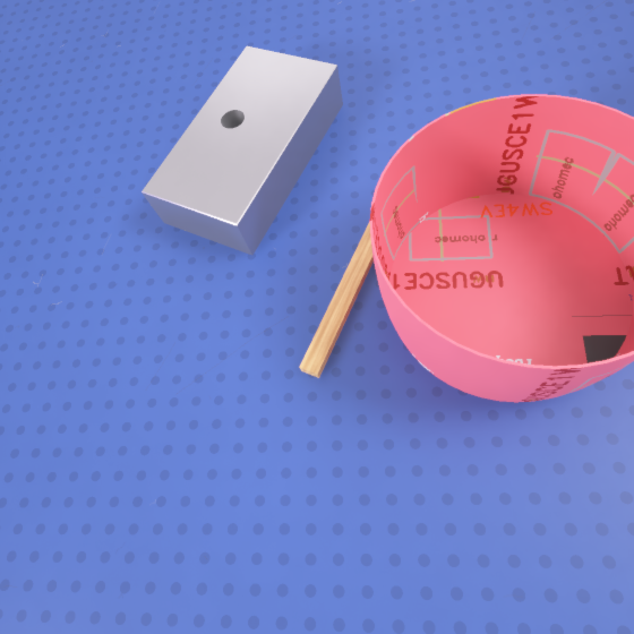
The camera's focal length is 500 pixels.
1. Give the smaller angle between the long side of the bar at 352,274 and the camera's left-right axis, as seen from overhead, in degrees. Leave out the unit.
65
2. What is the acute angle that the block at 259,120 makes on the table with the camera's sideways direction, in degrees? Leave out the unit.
63
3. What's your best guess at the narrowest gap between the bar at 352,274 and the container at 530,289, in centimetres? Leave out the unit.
0.9
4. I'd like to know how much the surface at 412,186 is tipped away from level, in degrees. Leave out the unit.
86
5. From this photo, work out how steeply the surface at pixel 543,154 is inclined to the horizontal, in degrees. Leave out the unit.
86
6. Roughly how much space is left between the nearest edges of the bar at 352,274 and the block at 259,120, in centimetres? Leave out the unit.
5.4
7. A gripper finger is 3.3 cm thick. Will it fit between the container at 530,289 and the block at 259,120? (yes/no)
yes
